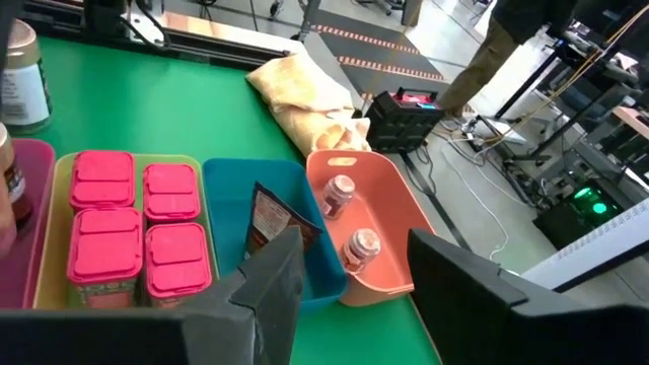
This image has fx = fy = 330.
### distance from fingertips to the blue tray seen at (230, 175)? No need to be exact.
Roughly 0.32m

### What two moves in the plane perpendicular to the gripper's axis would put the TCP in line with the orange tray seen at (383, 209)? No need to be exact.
0.07m to the right, 0.15m down

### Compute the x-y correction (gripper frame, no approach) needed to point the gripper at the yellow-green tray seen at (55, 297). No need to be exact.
0.23m to the left, 0.12m down

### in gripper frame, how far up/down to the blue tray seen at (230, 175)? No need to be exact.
0.08m down

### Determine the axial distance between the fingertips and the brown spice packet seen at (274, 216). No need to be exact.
Roughly 0.21m

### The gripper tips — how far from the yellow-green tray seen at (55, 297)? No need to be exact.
Roughly 0.28m

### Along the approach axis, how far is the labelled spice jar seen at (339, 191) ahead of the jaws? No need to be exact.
Roughly 0.31m

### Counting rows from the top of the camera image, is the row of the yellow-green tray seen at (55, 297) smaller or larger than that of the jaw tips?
Larger

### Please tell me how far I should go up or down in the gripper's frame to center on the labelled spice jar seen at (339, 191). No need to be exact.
0.11m down

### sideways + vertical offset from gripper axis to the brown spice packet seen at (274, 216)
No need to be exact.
0.07m to the left, 0.09m down

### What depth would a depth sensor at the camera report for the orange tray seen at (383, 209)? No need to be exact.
Roughly 0.50m

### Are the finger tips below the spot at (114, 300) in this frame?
No

